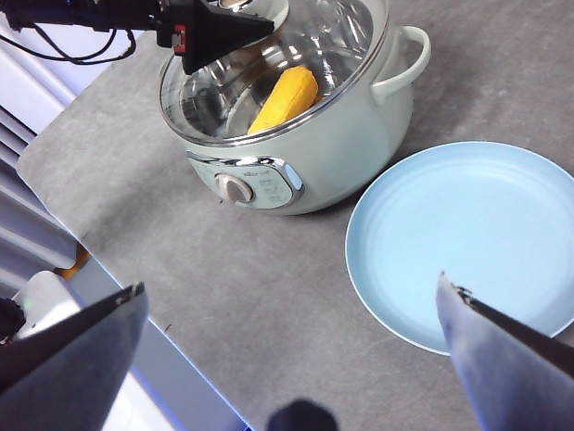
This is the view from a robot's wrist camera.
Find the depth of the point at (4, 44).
120.0 cm
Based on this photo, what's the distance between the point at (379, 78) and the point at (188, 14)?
16.9 cm
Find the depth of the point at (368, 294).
36.2 cm
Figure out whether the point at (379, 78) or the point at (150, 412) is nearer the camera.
The point at (379, 78)
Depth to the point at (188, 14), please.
35.4 cm
